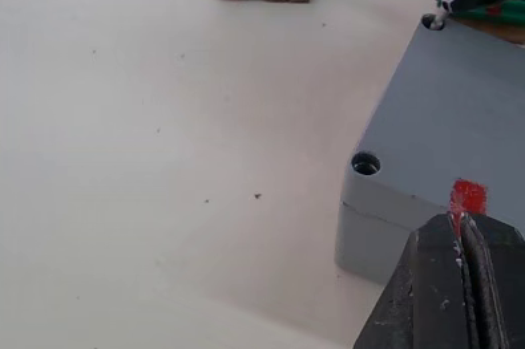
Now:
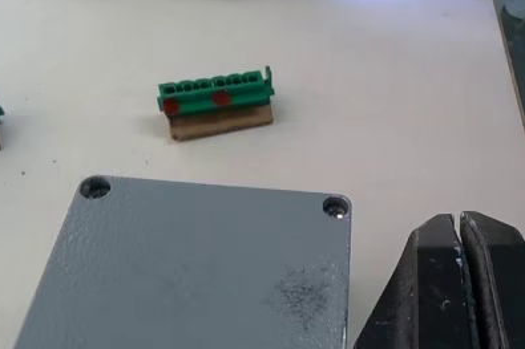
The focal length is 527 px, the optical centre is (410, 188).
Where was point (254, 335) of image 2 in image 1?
out of view
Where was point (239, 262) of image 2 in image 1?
out of view
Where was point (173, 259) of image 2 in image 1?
[492, 92]
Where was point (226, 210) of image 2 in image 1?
out of view
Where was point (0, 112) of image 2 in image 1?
out of view
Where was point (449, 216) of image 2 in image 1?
on the gripper
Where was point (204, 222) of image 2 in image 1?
[517, 74]
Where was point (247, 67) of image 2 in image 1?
out of view
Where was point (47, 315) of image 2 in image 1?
[396, 98]
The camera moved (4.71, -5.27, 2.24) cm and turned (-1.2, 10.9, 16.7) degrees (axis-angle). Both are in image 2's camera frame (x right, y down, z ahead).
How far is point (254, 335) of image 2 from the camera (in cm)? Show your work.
Match in image 1: out of view, so can't triangulate
Depth ≈ 12.9 cm
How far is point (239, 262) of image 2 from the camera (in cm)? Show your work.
Match in image 1: out of view, so can't triangulate
Depth ≈ 14.0 cm
